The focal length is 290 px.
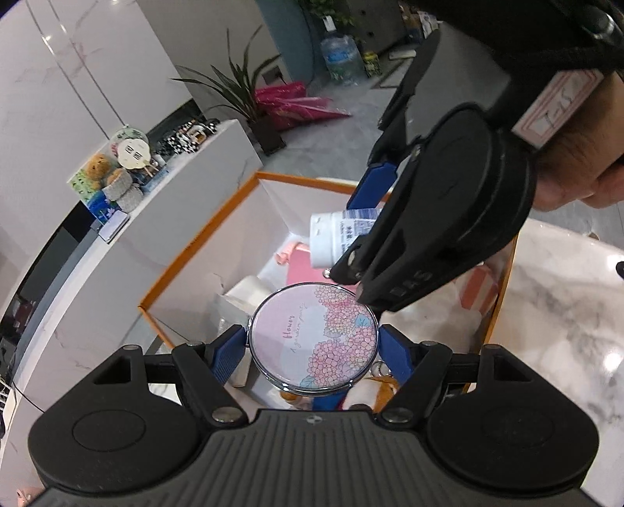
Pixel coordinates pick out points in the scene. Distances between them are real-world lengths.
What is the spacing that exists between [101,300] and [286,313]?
116.1 centimetres

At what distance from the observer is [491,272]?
213 mm

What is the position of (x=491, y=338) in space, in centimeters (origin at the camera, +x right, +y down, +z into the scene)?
(17.6, 7.6, 24.3)

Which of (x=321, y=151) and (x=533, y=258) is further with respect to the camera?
(x=321, y=151)

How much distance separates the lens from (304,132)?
5.224ft

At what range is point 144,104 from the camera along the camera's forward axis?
1079mm

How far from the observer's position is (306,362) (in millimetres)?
130

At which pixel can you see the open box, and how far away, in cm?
(195, 253), 31.1 cm

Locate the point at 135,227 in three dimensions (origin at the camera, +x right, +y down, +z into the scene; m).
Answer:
(-0.716, -0.140, 1.015)

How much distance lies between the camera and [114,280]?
97.6 cm

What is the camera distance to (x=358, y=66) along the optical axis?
1.785 meters

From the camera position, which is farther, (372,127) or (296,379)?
(372,127)

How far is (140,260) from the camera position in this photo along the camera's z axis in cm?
106.3

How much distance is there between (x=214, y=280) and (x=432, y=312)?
0.819ft

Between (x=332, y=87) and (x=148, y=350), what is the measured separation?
2.106 m

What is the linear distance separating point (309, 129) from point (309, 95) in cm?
59.8

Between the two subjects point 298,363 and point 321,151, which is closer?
point 298,363

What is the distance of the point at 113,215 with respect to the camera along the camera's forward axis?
1088 millimetres
